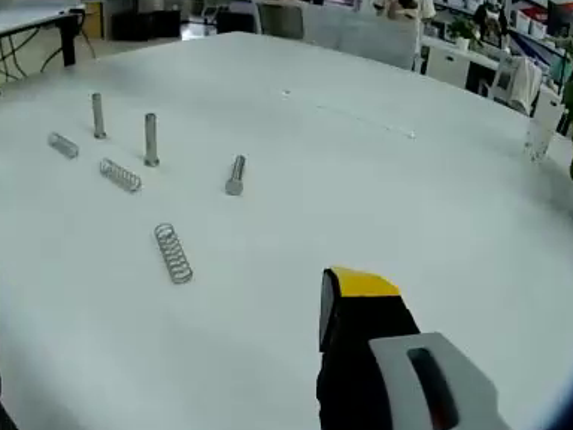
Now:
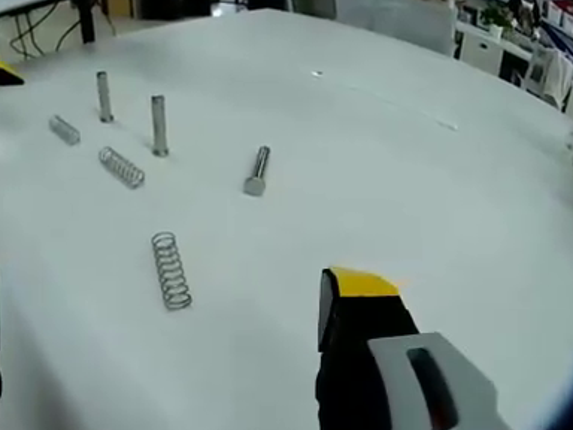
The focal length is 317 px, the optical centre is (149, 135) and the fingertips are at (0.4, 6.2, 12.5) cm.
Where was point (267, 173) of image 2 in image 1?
[243, 177]
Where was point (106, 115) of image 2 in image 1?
[99, 132]
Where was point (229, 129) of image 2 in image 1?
[208, 142]
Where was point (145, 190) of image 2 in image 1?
[142, 194]
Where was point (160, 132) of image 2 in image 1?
[151, 145]
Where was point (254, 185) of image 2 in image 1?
[233, 187]
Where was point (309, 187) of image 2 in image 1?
[283, 190]
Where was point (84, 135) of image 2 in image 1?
[82, 149]
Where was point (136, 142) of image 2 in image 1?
[129, 155]
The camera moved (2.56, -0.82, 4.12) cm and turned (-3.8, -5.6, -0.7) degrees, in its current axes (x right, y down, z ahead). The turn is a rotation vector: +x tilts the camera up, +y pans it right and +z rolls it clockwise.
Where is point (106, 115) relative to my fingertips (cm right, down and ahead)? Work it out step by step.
In image 1: (99, 132)
Lens distortion: small
Without the rotation = (99, 132) rotated by (3.8, 5.6, 0.7) degrees = (130, 111)
Disparity in x = 130 - 106 = 24 px
Pixels from centre = 130 - 149 = -19 px
Depth = (focal length · move right - pixels from centre · move ahead) / disparity = (317 · 2.56 - (-19) · 4.12) / 24 = (811.52 - (-78.28)) / 24 = 889.8 / 24 = 37.1 cm
Right of the camera = (x - centre x) · depth / focal length = (106 - 149) · 37.1 / 317 = -5.0 cm
Down from the camera = (y - centre y) · depth / focal length = (115 - 135) · 37.1 / 317 = -2.3 cm
Offset = (right, down, depth) - fingertips = (-5.0, -2.3, 37.1) - (0.4, 6.2, 12.5) = (-5.4, -8.5, 24.6) cm
Is that point where the fingertips would close? no
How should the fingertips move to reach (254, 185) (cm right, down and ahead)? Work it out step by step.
In image 1: (233, 187)
Lens distortion: small
Without the rotation = (233, 187) rotated by (3.8, 5.6, 0.7) degrees = (266, 168)
Disparity in y = 168 - 185 = -17 px
Pixels from centre = 168 - 135 = 33 px
Depth = (focal length · move down - pixels from centre · move ahead) / disparity = (317 · (-0.82) - 33 · 4.12) / (-17) = (-259.94 - 135.96) / (-17) = -395.9 / (-17) = 23.3 cm
Right of the camera ≈ 8.1 cm
Down from the camera ≈ 3.9 cm
Offset = (right, down, depth) - fingertips = (8.1, 3.9, 23.3) - (0.4, 6.2, 12.5) = (7.7, -2.3, 10.8) cm
Is that point where the fingertips would close? no
